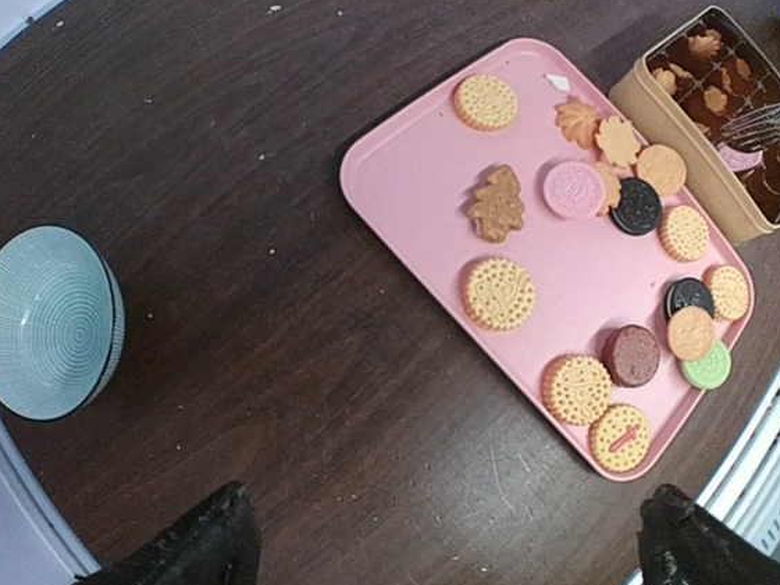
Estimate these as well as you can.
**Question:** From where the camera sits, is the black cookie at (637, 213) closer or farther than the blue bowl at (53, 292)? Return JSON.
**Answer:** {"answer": "farther"}

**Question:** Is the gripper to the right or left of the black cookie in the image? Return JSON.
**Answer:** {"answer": "left"}

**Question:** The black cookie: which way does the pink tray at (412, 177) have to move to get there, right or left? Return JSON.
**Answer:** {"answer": "right"}

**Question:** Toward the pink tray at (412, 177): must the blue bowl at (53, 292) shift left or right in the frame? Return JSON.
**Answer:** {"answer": "right"}

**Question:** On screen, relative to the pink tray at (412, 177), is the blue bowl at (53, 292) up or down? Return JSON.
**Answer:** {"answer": "down"}

